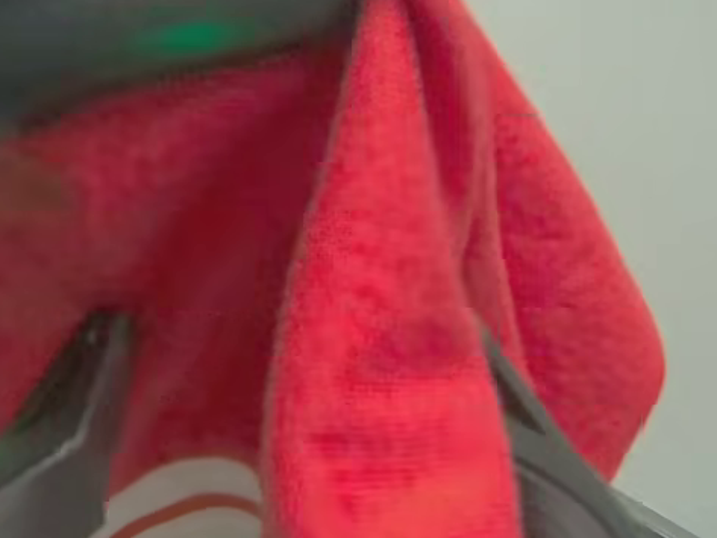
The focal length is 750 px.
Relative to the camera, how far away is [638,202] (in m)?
0.59

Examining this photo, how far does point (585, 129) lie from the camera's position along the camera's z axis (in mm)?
593

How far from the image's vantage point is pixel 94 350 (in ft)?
0.31

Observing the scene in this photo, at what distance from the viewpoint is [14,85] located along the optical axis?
6.6 cm

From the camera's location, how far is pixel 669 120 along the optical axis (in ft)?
1.83

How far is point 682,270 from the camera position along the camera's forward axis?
59.0 cm

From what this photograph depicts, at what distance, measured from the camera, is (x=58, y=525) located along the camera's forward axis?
7.7 centimetres

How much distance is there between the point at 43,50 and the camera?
0.07 metres
